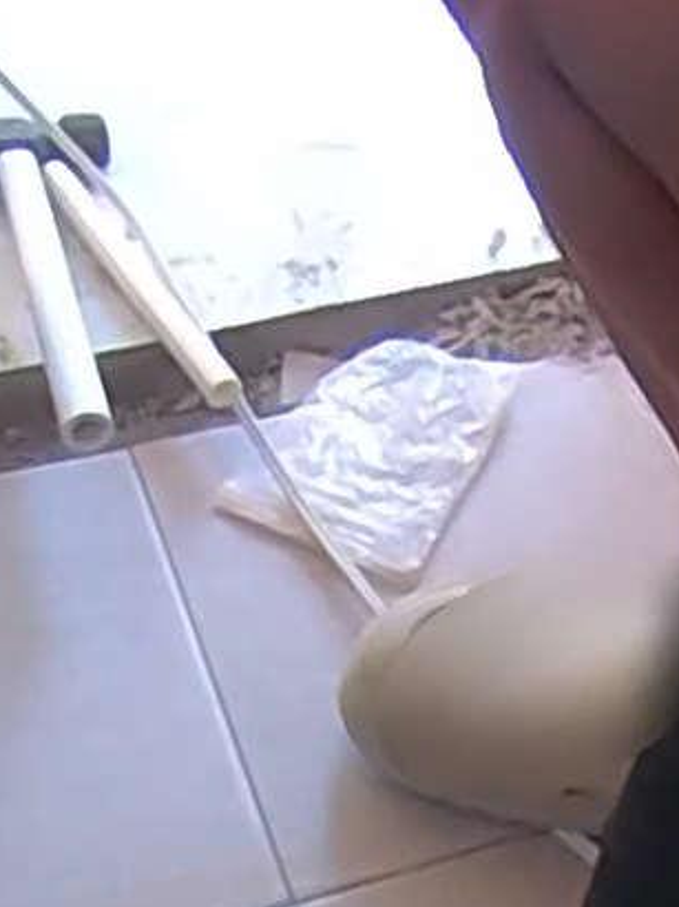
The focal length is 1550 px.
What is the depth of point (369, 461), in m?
0.86
